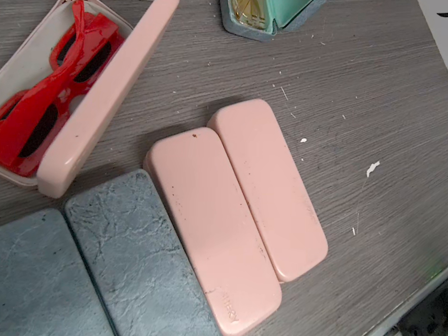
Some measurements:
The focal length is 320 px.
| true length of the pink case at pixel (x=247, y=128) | 0.161 m. |
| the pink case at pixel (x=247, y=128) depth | 0.302 m. |
